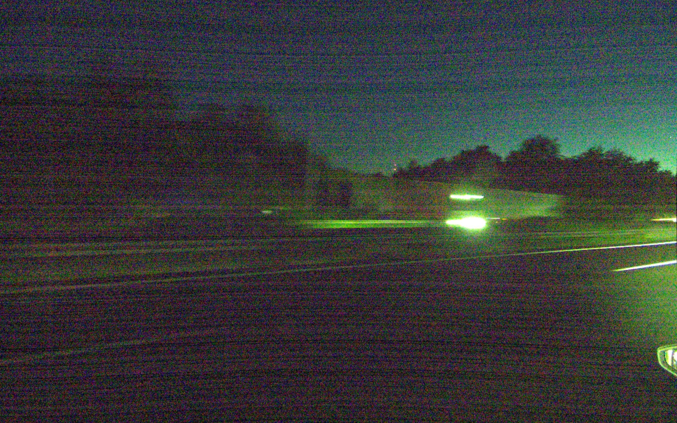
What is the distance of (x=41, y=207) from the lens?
25.2 metres

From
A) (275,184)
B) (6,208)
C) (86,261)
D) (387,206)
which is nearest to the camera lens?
(86,261)

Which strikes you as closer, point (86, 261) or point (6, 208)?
point (86, 261)

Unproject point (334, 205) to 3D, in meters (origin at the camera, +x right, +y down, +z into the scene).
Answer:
(-0.74, -0.95, 40.60)

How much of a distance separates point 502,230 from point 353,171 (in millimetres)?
31504

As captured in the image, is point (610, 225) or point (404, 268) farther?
point (610, 225)

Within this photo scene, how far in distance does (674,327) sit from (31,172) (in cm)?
3435

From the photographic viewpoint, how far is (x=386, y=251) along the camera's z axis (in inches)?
498

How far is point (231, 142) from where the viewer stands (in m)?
35.3

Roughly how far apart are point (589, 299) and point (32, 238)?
1376cm

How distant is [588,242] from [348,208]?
2143 centimetres

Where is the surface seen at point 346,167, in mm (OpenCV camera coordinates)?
(697, -5984, 46751)

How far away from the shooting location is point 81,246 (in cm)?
852

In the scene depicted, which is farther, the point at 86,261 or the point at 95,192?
the point at 95,192

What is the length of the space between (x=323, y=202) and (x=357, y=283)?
32.9 metres

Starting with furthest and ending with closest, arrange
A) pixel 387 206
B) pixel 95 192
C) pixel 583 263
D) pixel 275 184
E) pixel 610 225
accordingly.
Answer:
pixel 387 206
pixel 275 184
pixel 95 192
pixel 610 225
pixel 583 263

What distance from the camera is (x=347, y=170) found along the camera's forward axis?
135 feet

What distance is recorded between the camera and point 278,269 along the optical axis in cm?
933

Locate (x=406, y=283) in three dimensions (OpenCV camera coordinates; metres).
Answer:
(1.43, 1.46, 7.55)

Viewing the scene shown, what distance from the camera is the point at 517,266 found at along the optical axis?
10.5m

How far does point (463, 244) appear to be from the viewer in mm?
14876

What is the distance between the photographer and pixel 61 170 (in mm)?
26301

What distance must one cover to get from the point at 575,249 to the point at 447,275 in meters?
11.6
